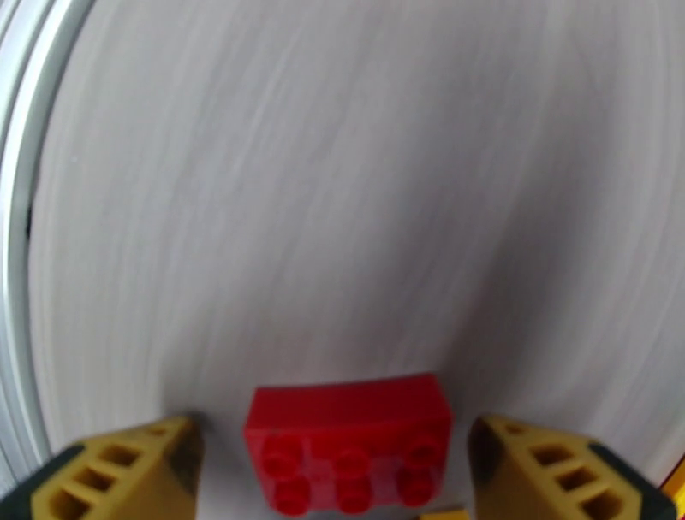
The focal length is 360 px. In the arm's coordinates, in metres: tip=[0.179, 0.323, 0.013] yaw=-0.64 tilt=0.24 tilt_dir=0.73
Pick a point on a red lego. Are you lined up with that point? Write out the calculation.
Red lego: pixel (347, 463)
Where the gripper would land: (347, 441)
Gap right in the image: about -0.001 m
Gap up in the image: about 0.007 m, ignoring height (the point only appears below the landing spot because of the viewpoint)
Image right, in the arm's axes = (cos(yaw), sin(yaw)) = (cos(-0.64), sin(-0.64)) = (0.802, -0.597)
Image up, in the arm's axes = (-sin(yaw), cos(yaw)) = (0.597, 0.802)
Move = gap right * image right + gap up * image up = -0.001 * (0.802, -0.597) + 0.007 * (0.597, 0.802) = (0.003, 0.006) m
Target = tip + move = (0.179, 0.323) + (0.003, 0.006) = (0.182, 0.329) m
Length of the move = sqrt(0.003^2 + 0.006^2) = 0.007 m
Lined up (within 0.02 m)? 0.007 < 0.02, so yes
